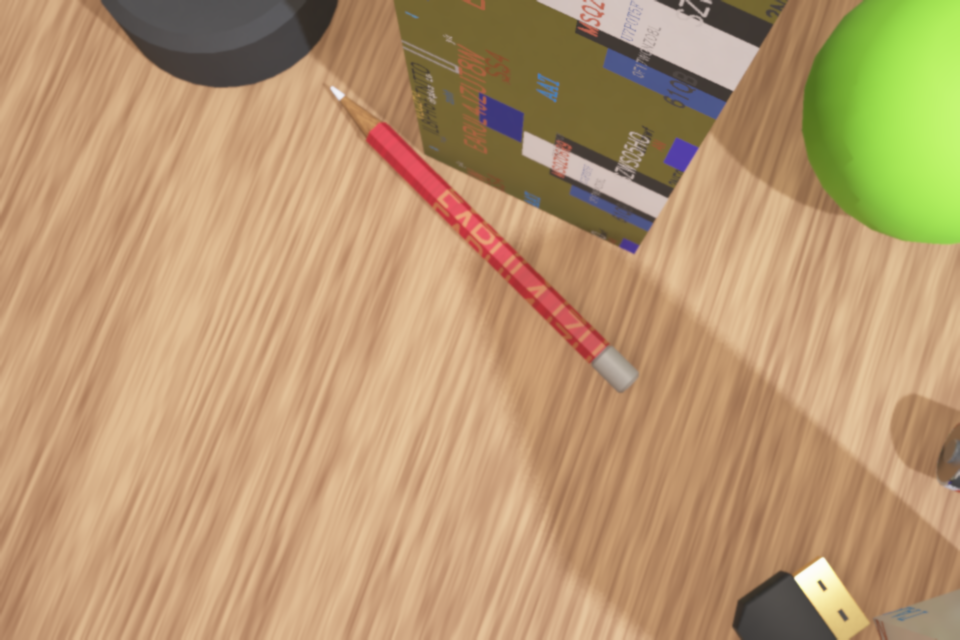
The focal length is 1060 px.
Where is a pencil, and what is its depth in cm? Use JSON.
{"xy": [492, 247], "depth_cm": 32.3}
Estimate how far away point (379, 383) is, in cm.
32.5
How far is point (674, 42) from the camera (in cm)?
18.8
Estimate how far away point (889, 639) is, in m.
0.303
